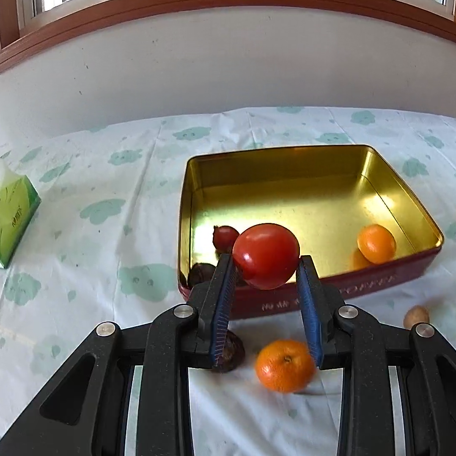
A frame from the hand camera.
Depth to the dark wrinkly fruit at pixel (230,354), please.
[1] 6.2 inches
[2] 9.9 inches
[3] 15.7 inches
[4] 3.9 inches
[1]
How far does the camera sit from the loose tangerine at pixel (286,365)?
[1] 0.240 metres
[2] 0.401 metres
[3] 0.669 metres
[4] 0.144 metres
[4]
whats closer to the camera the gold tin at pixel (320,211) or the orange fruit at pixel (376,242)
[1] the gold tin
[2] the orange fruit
[2]
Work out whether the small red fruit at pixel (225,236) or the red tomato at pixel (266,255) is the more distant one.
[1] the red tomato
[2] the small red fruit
[2]
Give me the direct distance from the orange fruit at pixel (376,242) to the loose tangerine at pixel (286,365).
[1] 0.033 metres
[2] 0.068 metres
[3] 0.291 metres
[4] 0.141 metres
[4]
